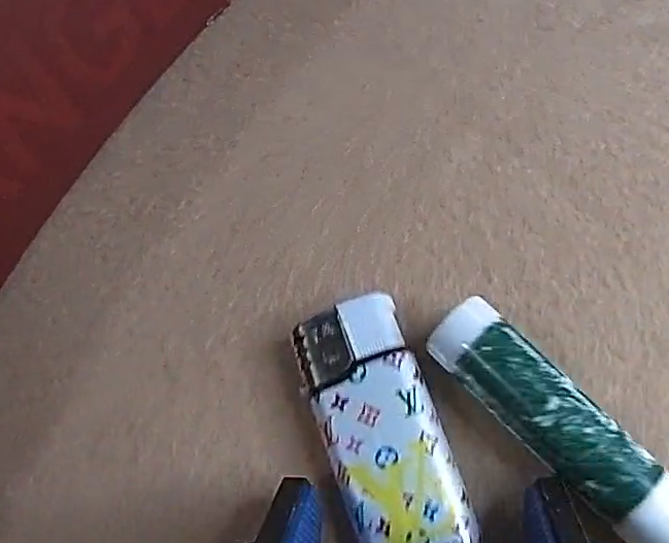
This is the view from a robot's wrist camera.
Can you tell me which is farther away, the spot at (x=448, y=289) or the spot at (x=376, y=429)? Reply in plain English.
Probably the spot at (x=448, y=289).
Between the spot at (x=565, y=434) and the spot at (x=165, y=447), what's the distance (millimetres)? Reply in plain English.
Approximately 88 mm.
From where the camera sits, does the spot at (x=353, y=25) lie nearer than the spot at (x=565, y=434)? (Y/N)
N
